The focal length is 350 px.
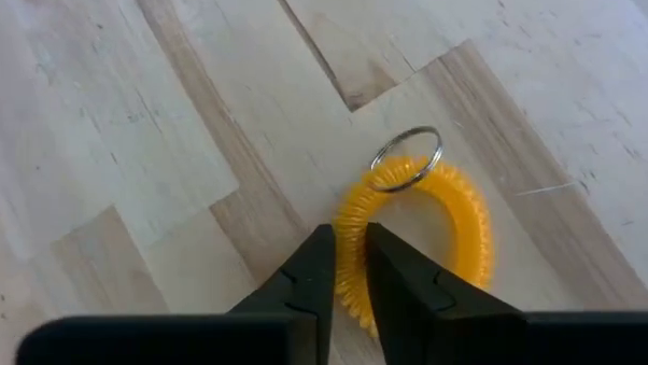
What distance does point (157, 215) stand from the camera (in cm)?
12.7

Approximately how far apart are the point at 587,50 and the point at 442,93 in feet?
0.15

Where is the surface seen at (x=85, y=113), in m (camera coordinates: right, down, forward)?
(-0.091, -0.026, 0.132)

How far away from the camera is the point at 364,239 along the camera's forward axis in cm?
10.7

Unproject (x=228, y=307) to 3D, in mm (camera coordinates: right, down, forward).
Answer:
(-33, 44, 123)

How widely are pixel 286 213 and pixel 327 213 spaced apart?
1.4 centimetres

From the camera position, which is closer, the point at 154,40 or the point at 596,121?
the point at 596,121

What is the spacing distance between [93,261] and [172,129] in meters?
0.06

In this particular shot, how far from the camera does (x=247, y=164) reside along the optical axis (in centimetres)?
12.3

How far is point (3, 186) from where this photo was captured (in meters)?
0.14

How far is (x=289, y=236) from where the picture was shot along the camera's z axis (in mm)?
120

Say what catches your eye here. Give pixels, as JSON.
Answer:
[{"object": "small metal key ring", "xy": [408, 158]}]

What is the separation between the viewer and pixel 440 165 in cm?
11.1

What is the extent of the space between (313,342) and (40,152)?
0.14 m

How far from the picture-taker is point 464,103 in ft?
0.37

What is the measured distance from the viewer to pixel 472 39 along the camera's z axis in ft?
0.37

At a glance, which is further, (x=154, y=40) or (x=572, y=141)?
(x=154, y=40)
